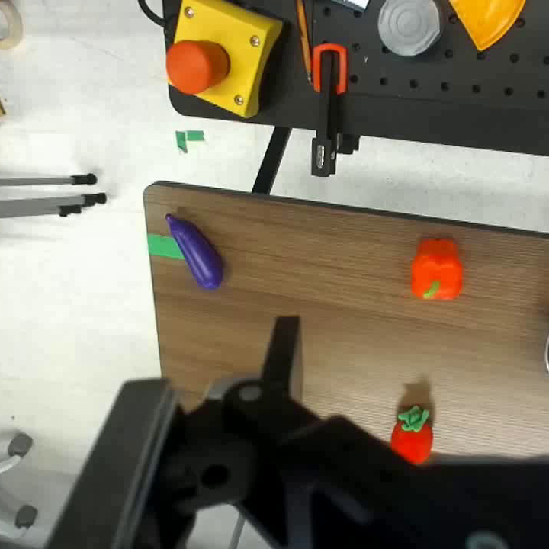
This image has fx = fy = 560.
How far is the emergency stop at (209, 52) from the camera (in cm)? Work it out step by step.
Physical size ~ 7.2 cm
Edges: (172, 42), (264, 67)
Size in the image = sqrt((264 - 172)**2 + (67 - 42)**2) = 95 px
Depth = focal length * physical size / size in the image = 560 * 7.2 / 95 = 42.4 cm
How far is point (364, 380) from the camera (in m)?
0.638
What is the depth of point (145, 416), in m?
0.104
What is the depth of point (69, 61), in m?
1.301
